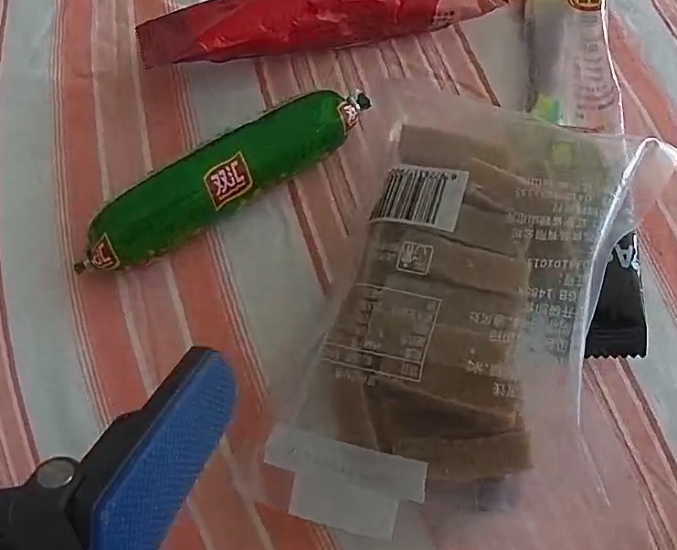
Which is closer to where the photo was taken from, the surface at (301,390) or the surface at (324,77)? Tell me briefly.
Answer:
The surface at (301,390) is in front.
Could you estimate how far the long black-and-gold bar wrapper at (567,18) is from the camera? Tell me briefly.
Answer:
193 mm from the camera.
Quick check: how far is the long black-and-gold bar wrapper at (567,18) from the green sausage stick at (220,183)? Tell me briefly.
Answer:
Around 149 mm, point to point.
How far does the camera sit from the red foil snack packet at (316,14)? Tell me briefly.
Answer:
Close to 176 mm.
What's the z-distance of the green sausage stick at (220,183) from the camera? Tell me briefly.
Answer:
About 162 mm from the camera.
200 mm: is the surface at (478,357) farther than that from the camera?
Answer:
nope
